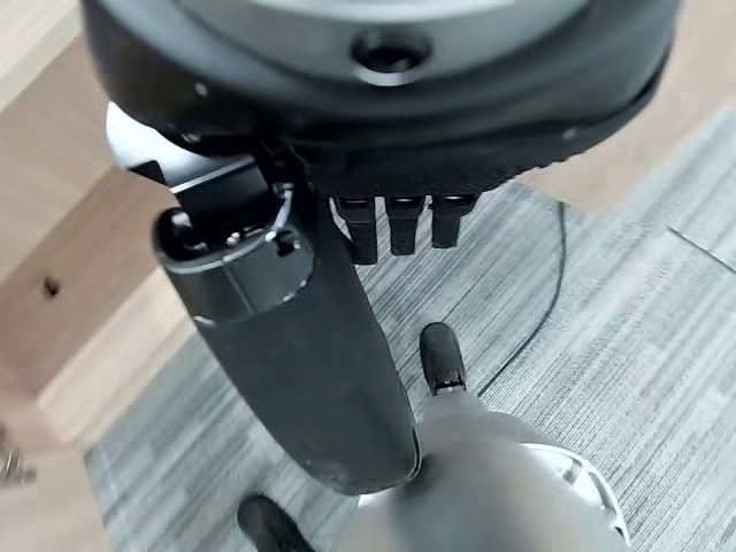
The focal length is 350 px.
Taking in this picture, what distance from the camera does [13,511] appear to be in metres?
0.33

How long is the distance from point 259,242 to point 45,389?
55.0cm

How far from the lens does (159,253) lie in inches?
2.64

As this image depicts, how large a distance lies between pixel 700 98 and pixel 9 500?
803 mm

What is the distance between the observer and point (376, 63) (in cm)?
4.7

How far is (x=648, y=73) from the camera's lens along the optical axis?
52mm

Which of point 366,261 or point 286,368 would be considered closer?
point 286,368

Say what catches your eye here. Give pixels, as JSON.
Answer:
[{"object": "carpet", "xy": [644, 345]}]

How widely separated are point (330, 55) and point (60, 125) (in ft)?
1.76

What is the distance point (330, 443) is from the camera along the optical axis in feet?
0.33

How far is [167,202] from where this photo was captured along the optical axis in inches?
18.01

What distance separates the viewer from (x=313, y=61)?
0.04m

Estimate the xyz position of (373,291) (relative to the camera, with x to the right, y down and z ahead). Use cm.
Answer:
(0.9, 0.6, 55.9)

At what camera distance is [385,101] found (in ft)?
0.16

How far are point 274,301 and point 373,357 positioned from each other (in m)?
0.04

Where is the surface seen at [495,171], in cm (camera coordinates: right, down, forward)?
(2.4, -2.2, 6.7)

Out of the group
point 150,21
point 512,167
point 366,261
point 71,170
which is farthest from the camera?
point 71,170

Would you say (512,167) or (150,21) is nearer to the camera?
(150,21)
